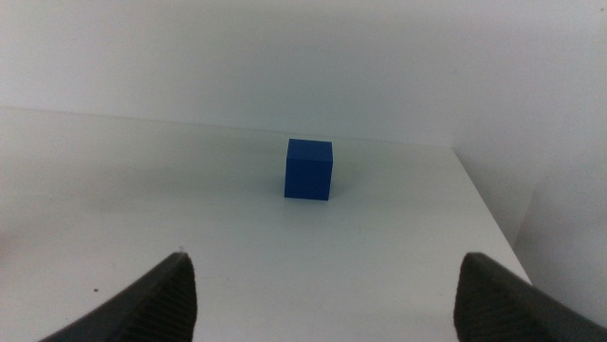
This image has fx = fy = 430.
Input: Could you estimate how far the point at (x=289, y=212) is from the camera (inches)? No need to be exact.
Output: About 18 inches.
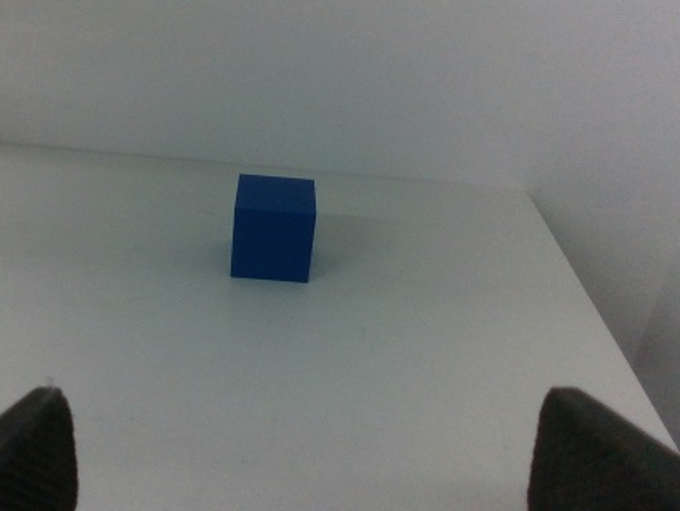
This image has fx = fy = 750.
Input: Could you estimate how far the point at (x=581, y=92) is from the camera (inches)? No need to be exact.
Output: About 25 inches.
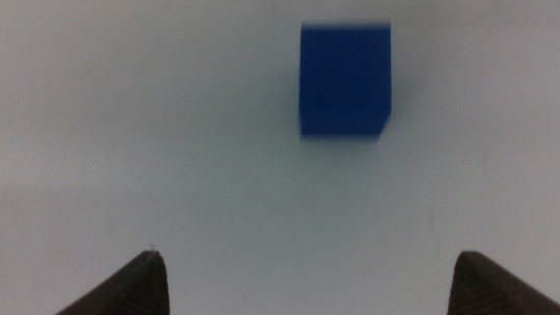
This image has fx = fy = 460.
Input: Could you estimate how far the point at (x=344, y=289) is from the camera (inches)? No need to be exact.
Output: About 11 inches.
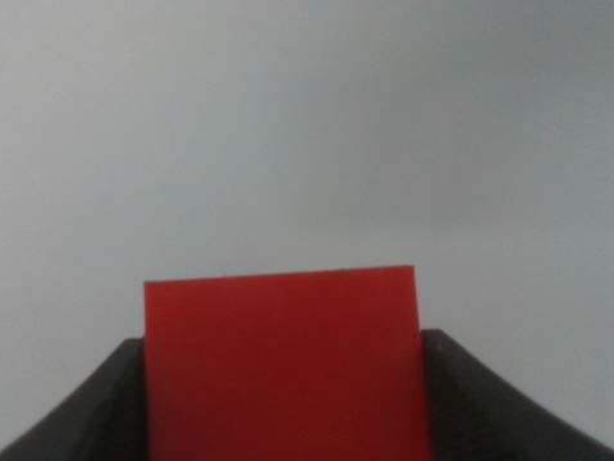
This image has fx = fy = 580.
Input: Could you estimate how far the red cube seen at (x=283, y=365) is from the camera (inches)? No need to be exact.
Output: About 4 inches.
